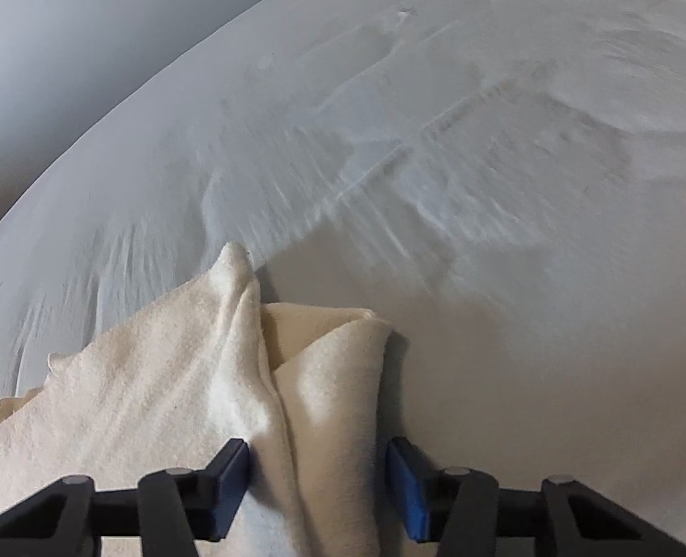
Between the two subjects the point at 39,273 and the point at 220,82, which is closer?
the point at 39,273

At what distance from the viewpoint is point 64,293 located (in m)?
0.390

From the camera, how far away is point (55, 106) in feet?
5.076

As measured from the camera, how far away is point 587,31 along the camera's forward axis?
27.3 cm

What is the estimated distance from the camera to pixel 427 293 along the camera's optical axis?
0.192 m

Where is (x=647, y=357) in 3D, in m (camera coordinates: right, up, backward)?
(0.101, -0.023, -0.130)

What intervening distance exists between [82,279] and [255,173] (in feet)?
0.640

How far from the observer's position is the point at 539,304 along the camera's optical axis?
6.44 inches

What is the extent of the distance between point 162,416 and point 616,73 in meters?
0.306

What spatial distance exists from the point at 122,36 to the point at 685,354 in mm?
1936

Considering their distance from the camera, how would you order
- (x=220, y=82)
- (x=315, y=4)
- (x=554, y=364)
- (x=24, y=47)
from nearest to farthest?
(x=554, y=364), (x=220, y=82), (x=315, y=4), (x=24, y=47)

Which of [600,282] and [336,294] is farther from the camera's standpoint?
[336,294]

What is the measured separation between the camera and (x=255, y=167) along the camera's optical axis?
342 mm

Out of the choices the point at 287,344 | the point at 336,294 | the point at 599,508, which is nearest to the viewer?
the point at 599,508

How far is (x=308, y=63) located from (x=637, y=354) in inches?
16.67

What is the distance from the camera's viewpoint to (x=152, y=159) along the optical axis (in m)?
0.498

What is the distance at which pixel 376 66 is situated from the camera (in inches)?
14.46

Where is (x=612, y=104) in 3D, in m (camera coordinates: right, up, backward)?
(0.145, 0.098, -0.214)

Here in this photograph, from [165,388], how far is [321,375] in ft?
0.283

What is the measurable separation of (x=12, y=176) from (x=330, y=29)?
1.778 meters

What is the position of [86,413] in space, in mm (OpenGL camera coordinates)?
(-139, -69, -220)

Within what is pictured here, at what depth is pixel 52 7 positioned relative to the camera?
1335 mm

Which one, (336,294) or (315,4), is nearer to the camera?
(336,294)
